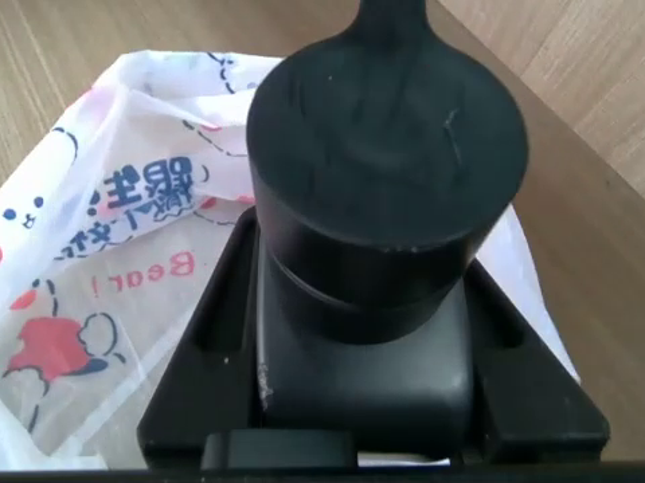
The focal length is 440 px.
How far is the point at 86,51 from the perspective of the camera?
352mm

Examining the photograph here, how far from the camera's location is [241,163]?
0.280 metres

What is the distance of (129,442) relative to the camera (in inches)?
9.43

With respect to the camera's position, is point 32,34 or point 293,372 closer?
point 293,372

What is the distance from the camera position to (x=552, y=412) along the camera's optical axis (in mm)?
71

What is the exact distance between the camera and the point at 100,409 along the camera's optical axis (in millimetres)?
244

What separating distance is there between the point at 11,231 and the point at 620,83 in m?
0.382

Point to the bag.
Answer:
(59, 269)

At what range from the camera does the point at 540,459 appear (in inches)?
2.68

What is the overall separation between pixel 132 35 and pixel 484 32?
30.2 centimetres

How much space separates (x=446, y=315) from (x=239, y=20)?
37.9 centimetres

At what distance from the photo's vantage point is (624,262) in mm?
327

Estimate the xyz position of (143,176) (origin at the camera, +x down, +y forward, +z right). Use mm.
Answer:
(-42, 277, -116)

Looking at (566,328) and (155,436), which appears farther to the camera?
(566,328)

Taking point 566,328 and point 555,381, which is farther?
point 566,328

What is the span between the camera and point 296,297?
65mm

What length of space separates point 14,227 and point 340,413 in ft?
0.547

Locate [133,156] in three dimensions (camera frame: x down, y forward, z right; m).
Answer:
(-0.053, 0.266, -0.117)

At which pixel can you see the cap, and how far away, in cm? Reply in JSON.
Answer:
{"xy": [389, 148], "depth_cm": 4.8}
